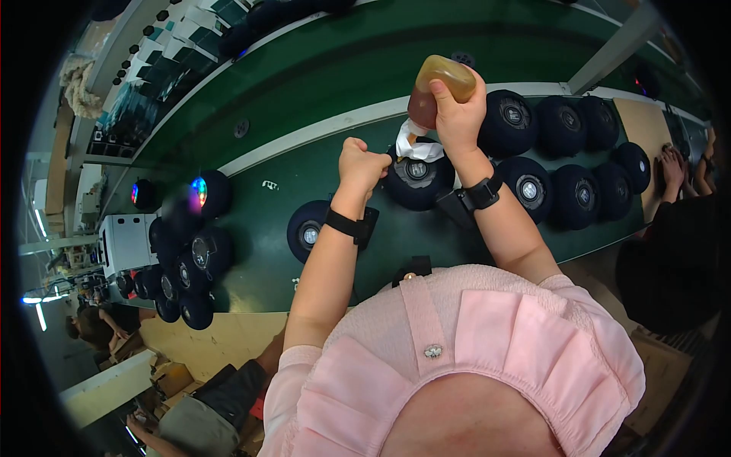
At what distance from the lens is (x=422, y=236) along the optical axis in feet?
1.583

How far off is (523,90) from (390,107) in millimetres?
317

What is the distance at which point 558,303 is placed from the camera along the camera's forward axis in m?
0.162

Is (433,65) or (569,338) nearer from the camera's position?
(569,338)

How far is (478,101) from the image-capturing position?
0.792ft

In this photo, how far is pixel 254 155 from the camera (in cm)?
54.0

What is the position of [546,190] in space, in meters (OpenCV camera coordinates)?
(0.317, -0.075, 0.345)

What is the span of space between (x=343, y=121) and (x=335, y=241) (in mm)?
316

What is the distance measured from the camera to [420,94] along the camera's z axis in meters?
0.250

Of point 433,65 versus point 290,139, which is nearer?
point 433,65

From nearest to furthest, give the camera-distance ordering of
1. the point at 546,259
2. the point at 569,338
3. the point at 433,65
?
the point at 569,338
the point at 433,65
the point at 546,259

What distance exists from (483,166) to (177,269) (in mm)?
824

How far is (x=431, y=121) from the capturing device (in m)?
0.275

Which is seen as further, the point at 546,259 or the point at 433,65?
the point at 546,259

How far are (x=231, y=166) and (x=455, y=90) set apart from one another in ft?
1.958

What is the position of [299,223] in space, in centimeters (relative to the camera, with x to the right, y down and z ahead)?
(-14.6, -1.4, 43.2)

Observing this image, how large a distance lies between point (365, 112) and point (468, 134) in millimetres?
288

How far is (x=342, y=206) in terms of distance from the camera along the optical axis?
0.316 meters

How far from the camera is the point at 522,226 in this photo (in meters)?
0.287

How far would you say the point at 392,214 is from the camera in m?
0.502

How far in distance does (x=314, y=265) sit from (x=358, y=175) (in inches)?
5.45

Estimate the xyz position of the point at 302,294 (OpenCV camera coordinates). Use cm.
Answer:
(-9.9, 8.6, 29.8)

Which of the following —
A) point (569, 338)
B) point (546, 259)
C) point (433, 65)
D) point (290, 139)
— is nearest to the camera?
point (569, 338)
